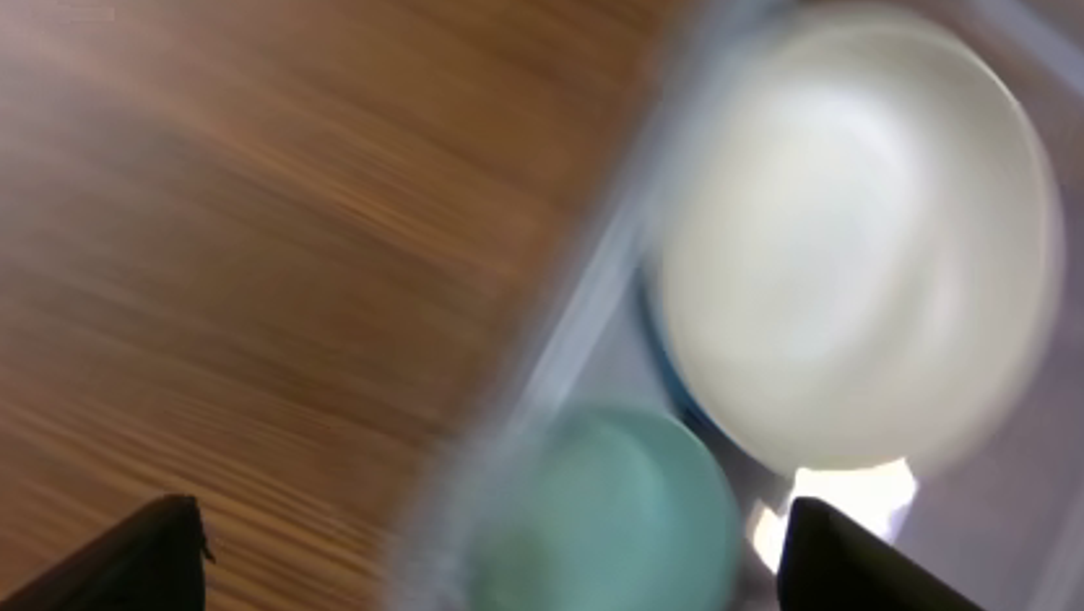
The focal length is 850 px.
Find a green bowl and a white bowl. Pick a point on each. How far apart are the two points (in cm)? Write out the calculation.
Green bowl: at (609, 549), depth ~ 40.9 cm
White bowl: at (856, 279), depth ~ 41.2 cm
Gap in the image plane ~ 17.9 cm
Depth gap = 41.2 - 40.9 = 0.3 cm
Distance = sqrt(gap in the image plane**2 + depth gap**2) = sqrt(17.9**2 + 0.3**2) = 17.9 cm
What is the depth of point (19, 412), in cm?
35.3
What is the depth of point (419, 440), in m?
0.390
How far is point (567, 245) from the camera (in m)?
0.408
